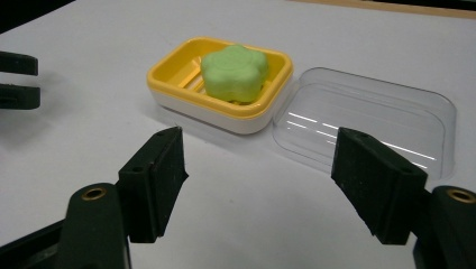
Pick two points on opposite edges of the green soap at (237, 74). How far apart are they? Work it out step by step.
Actual size ≈ 6.2 cm
Edge pixels: (201, 62), (264, 83)
Size in pixels = √((264 − 201)² + (83 − 62)²) = 66 px
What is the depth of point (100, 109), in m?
0.270
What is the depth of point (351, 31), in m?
0.318
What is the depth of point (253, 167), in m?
0.201
